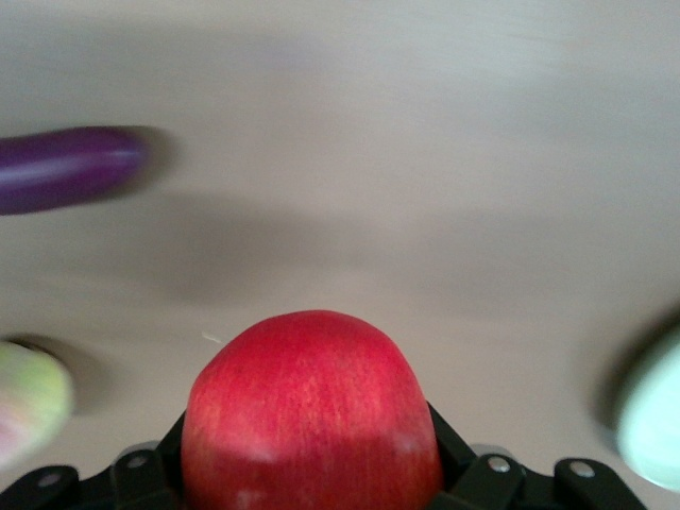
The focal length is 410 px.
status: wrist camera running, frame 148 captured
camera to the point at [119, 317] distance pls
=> 28.9 centimeters or so.
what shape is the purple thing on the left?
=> long with a rounded end
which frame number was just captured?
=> frame 148 was just captured.
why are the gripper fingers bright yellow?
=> they aren't yellow, the gripper fingers are black.
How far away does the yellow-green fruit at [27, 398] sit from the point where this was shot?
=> It's about 26.5 centimeters away.
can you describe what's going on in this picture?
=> a red apple sits at the bottom between the black gripper fingers, above a plain pale surface. a shiny purple eggplant and a yellow-green, pinkish rounded item poke in from the left. on the right edge there's a smooth pale turquoise object that's partly cut off.
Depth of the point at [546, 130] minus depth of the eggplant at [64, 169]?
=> The point at [546, 130] sits 3.9 centimeters further back.
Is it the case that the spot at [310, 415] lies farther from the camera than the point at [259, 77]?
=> no
